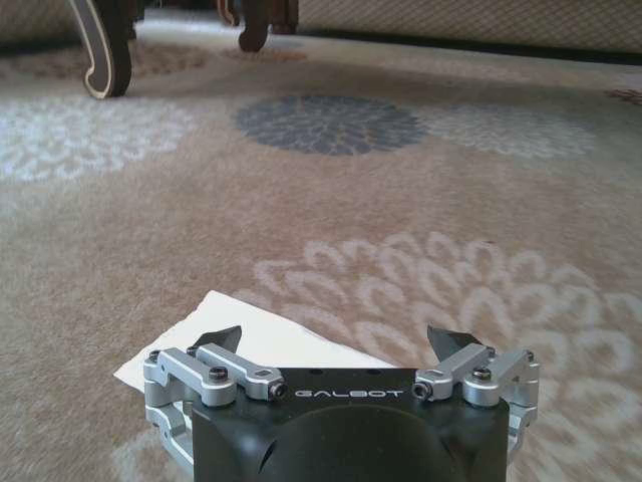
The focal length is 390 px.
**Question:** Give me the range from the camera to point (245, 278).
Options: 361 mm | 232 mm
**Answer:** 361 mm

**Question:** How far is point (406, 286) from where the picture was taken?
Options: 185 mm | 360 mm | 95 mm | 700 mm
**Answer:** 360 mm

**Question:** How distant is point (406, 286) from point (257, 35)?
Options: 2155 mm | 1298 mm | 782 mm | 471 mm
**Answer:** 1298 mm

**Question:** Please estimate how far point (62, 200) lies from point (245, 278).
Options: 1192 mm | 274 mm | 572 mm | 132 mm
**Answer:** 274 mm

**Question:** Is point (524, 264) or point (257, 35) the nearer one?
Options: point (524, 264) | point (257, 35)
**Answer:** point (524, 264)

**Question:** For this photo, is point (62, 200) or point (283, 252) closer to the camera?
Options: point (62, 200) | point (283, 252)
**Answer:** point (283, 252)

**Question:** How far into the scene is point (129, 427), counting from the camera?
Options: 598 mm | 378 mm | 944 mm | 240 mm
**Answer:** 240 mm

